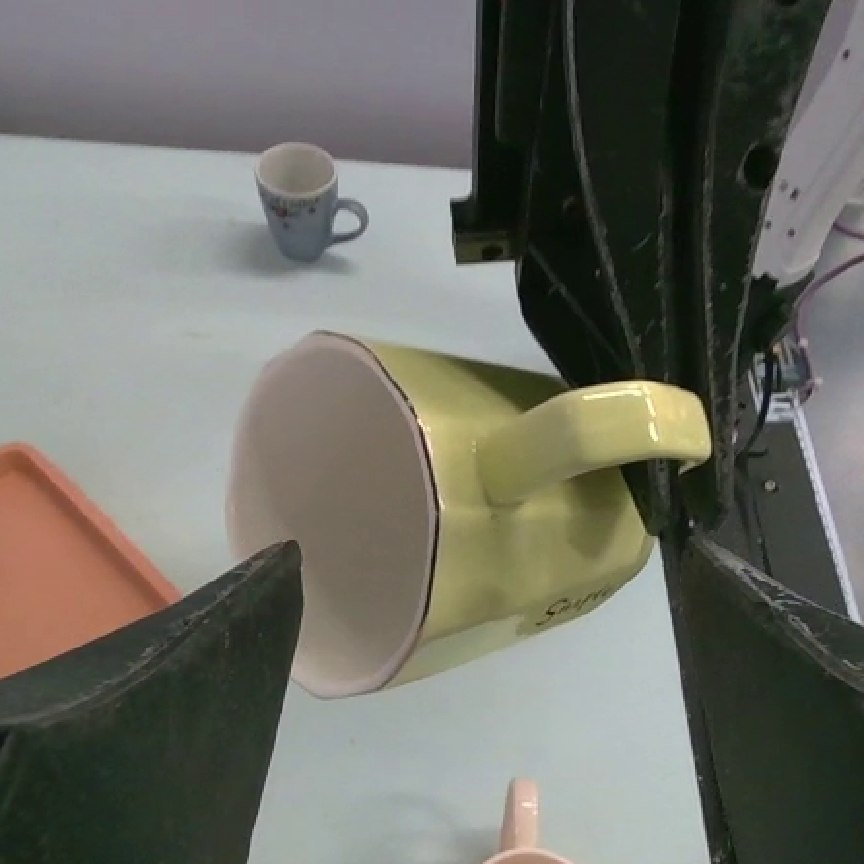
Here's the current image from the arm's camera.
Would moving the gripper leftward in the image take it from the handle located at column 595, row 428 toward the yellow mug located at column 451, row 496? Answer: yes
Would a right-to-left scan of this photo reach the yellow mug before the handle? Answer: no
